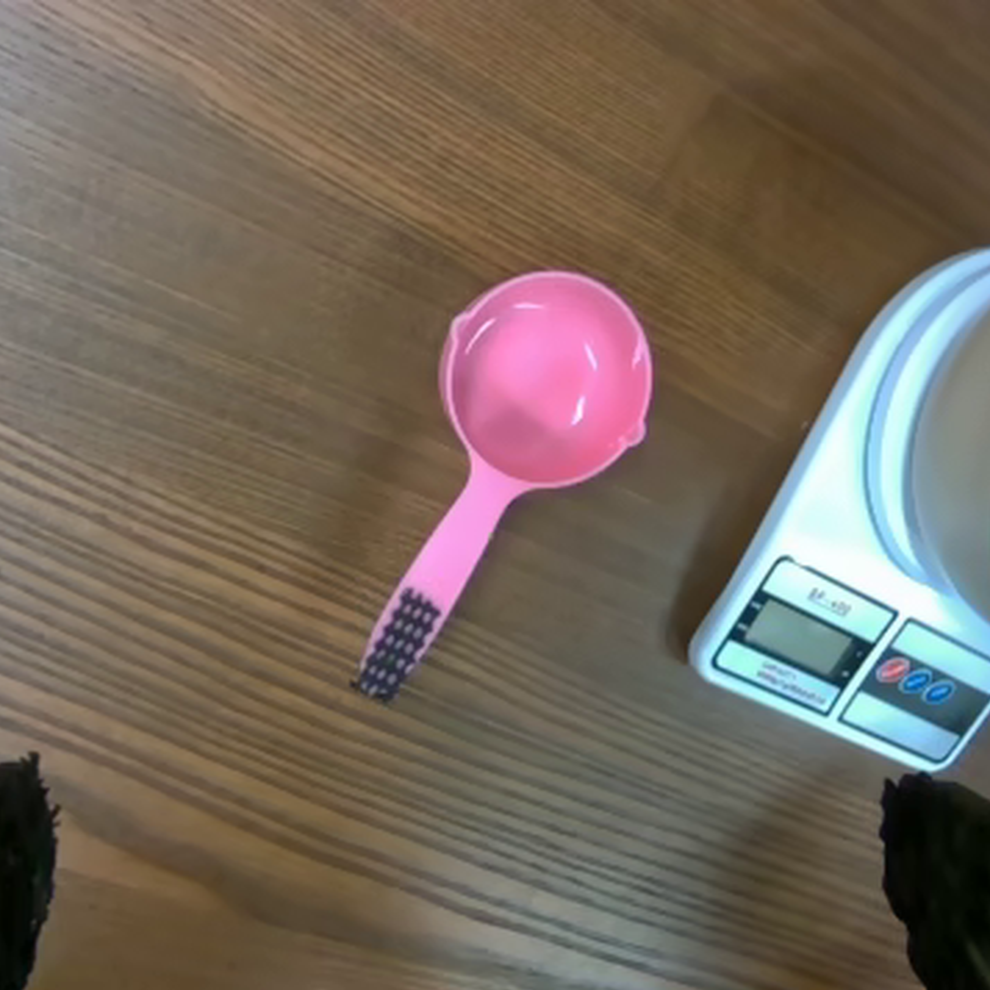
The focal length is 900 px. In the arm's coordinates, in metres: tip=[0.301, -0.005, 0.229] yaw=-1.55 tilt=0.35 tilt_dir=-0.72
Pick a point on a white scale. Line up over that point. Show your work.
White scale: at (841, 636)
Where the gripper would land: (324, 464)
Gap right in the picture ≈ 0.210 m
Gap up in the picture ≈ -0.075 m
Picture right, in the arm's axes = (cos(yaw), sin(yaw)) = (cos(-1.55), sin(-1.55)) = (0.021, -1.000)
Picture up, in the arm's axes = (-sin(yaw), cos(yaw)) = (1.000, 0.021)
Move = gap right * picture right + gap up * picture up = 0.210 * (0.021, -1.000) + (-0.075) * (1.000, 0.021) = (-0.071, -0.212) m
Goal = tip + move = (0.301, -0.005) + (-0.071, -0.212) = (0.230, -0.217) m
Length of the move = sqrt((-0.071)^2 + (-0.212)^2) = 0.224 m
Lined up to begin with (within 0.02 m)? 0.224 >= 0.02, so no
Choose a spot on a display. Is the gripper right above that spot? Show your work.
Display: at (786, 633)
Where the gripper would land: (324, 464)
Gap right in the picture ≈ 0.185 m
Gap up in the picture ≈ -0.073 m
Picture right, in the arm's axes = (cos(yaw), sin(yaw)) = (cos(-1.55), sin(-1.55)) = (0.021, -1.000)
Picture up, in the arm's axes = (-sin(yaw), cos(yaw)) = (1.000, 0.021)
Move = gap right * picture right + gap up * picture up = 0.185 * (0.021, -1.000) + (-0.073) * (1.000, 0.021) = (-0.069, -0.187) m
Goal = tip + move = (0.301, -0.005) + (-0.069, -0.187) = (0.232, -0.192) m
Length of the move = sqrt((-0.069)^2 + (-0.187)^2) = 0.199 m
Lined up (within 0.02 m)? 0.199 >= 0.02, so no
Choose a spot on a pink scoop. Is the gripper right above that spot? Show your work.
Pink scoop: at (547, 375)
Where the gripper would land: (324, 464)
Gap right in the picture ≈ 0.082 m
Gap up in the picture ≈ 0.032 m
Picture right, in the arm's axes = (cos(yaw), sin(yaw)) = (cos(-1.55), sin(-1.55)) = (0.021, -1.000)
Picture up, in the arm's axes = (-sin(yaw), cos(yaw)) = (1.000, 0.021)
Move = gap right * picture right + gap up * picture up = 0.082 * (0.021, -1.000) + 0.032 * (1.000, 0.021) = (0.034, -0.081) m
Goal = tip + move = (0.301, -0.005) + (0.034, -0.081) = (0.335, -0.086) m
Length of the move = sqrt(0.034^2 + (-0.081)^2) = 0.088 m
Lined up (within 0.02 m)? 0.088 >= 0.02, so no
